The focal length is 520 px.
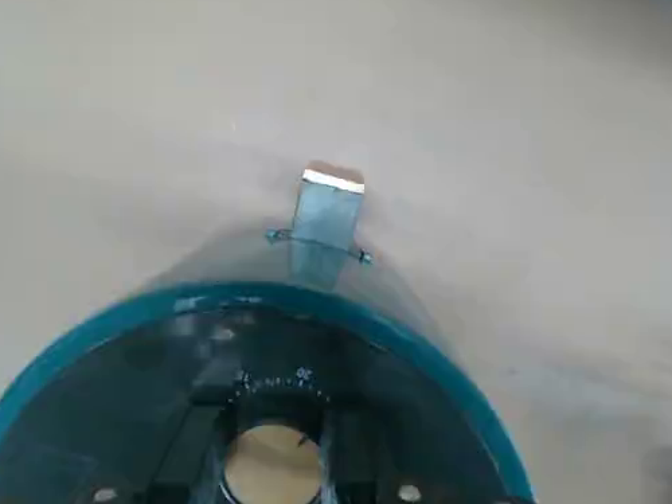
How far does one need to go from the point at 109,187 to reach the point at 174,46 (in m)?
0.125

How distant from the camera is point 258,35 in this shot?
0.413 m

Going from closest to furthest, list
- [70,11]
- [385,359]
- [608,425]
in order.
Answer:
[385,359] → [70,11] → [608,425]

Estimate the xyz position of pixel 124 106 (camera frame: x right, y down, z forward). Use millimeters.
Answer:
(-172, -118, 415)

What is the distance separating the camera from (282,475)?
0.502ft

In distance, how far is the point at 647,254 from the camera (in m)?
0.436

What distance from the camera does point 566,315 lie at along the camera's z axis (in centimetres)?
43.9

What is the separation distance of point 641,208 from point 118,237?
1.408ft

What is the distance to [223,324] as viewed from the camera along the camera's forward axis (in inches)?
6.63

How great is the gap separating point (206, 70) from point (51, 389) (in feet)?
1.021

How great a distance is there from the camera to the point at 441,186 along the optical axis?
0.427m

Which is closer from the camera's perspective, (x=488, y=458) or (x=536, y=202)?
(x=488, y=458)

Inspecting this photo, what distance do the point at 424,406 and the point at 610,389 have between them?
0.346m

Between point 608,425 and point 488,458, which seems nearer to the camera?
point 488,458

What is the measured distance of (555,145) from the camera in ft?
1.399

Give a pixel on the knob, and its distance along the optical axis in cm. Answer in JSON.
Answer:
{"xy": [274, 464], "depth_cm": 15.3}

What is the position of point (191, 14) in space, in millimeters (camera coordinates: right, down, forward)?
(-115, -189, 410)

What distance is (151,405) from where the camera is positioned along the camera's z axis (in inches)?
6.71
